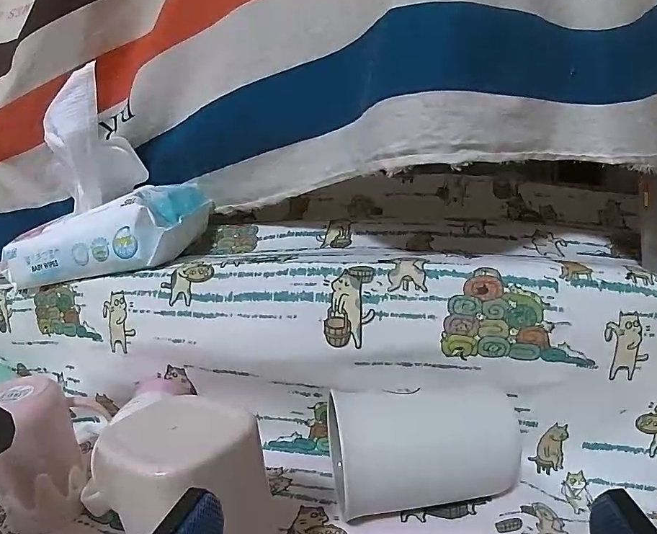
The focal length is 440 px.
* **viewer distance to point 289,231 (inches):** 16.5
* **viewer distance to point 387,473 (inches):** 8.6
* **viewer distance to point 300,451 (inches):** 13.1
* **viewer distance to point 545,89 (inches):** 10.7
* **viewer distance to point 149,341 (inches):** 13.1
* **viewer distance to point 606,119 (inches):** 10.8
